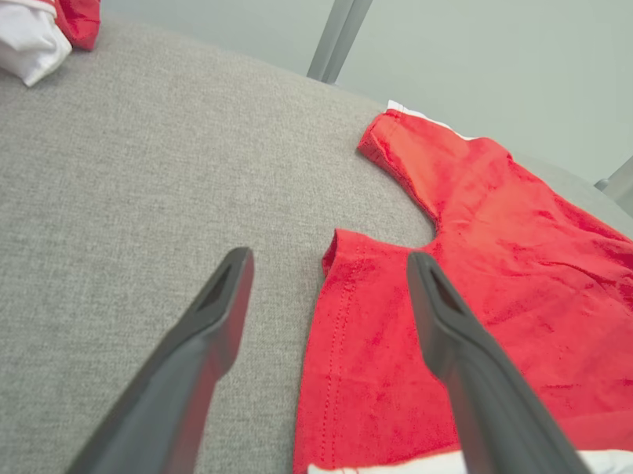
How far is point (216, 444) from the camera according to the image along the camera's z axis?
0.135 meters

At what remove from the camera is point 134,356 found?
5.56 inches

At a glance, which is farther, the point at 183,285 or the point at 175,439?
the point at 183,285

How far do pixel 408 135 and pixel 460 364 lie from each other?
0.282m

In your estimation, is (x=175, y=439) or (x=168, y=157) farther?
(x=168, y=157)

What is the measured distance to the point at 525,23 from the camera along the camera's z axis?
72.0 centimetres

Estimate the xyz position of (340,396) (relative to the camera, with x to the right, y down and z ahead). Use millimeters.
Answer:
(10, 67, 160)

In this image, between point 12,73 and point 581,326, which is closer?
point 12,73

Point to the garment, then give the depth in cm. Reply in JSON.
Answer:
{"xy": [522, 302], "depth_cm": 23.5}

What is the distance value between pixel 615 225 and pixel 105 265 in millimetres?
570

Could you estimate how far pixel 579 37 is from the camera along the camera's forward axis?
76.3 cm

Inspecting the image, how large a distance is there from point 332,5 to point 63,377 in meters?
0.669

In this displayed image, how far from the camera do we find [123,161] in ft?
0.652

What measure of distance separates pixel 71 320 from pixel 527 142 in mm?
1051

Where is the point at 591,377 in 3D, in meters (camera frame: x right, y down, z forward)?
(0.170, 0.087, 0.229)

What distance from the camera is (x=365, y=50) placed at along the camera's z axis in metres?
0.706

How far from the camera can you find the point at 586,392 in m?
0.221

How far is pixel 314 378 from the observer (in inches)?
6.24
